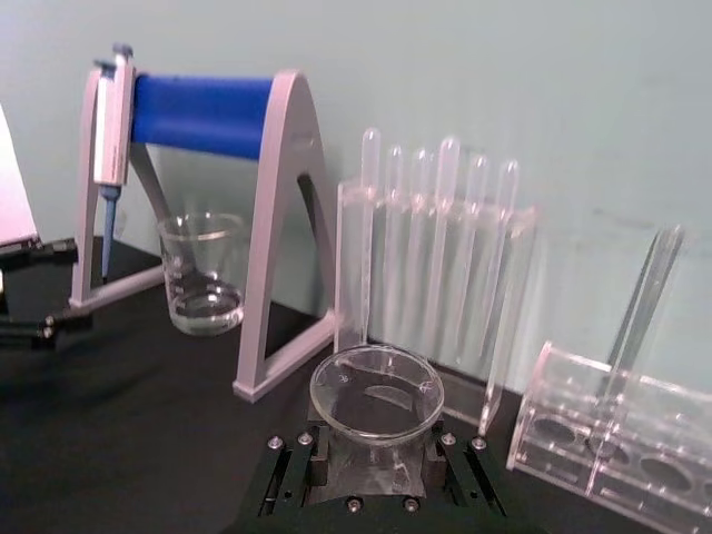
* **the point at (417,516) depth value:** 9.8 cm
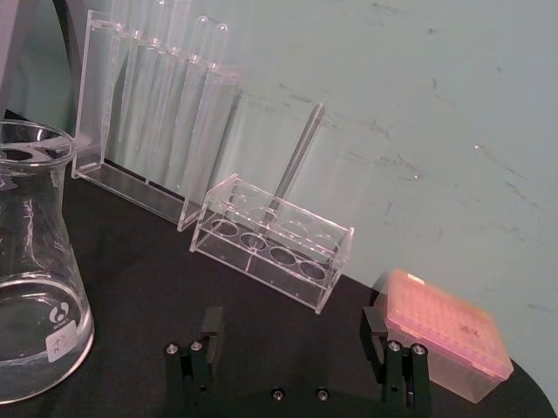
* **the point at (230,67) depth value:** 38.6 cm
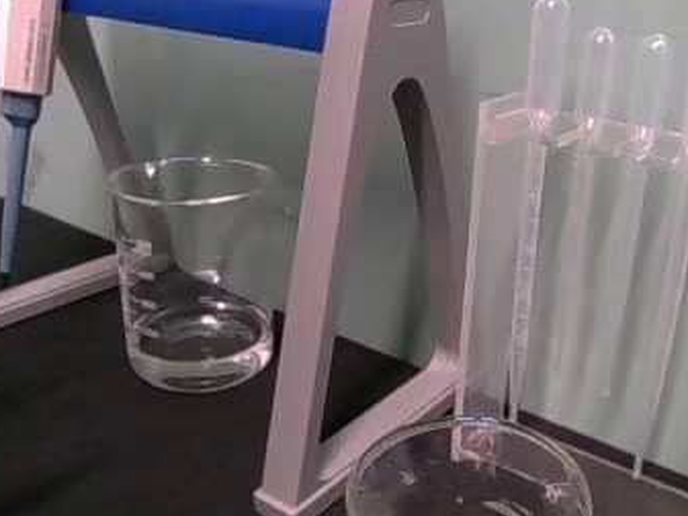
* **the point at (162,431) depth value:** 43.7 cm
